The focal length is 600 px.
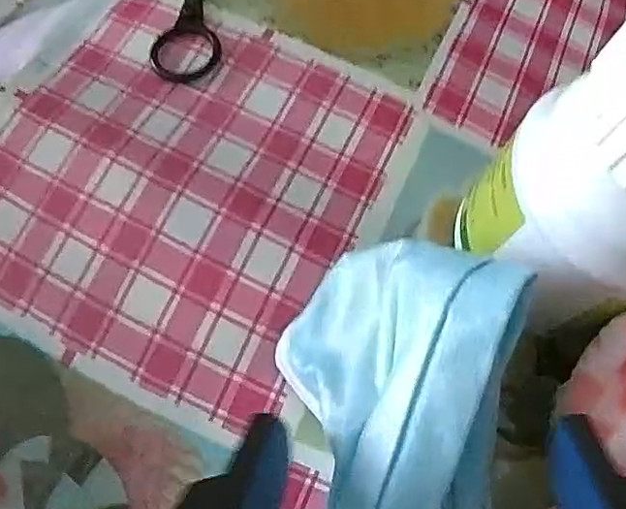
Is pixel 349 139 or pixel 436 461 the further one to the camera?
pixel 349 139

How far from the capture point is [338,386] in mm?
132

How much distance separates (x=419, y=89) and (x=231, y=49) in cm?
6.9

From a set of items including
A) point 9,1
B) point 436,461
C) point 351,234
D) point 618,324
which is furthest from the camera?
point 9,1

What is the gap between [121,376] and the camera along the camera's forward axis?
0.520 ft

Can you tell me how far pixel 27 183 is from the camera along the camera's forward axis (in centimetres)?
17.3

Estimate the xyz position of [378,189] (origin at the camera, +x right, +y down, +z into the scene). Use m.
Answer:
(0.021, -0.021, 0.190)

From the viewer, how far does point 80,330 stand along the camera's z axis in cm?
16.1

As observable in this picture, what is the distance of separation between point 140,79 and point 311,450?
133 millimetres

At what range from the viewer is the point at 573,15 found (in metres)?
0.227

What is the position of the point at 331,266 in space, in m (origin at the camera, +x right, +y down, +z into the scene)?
(0.006, 0.003, 0.179)

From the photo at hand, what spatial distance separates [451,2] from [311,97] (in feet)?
0.251

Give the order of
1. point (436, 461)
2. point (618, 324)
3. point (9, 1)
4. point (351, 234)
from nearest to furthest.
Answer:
point (436, 461) → point (618, 324) → point (351, 234) → point (9, 1)

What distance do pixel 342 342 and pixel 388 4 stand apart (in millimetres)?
145

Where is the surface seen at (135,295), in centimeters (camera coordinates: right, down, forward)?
(-5.2, 1.1, 16.7)

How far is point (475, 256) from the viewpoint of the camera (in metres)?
0.123

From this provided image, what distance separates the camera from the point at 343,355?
0.135m

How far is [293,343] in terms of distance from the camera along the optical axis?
153mm

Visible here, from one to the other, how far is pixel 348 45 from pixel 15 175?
12.4cm

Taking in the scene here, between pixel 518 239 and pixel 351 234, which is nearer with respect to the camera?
pixel 518 239

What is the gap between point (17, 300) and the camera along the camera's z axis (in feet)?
0.524

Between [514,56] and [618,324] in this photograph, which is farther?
[514,56]

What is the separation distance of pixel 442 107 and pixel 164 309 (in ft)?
0.385
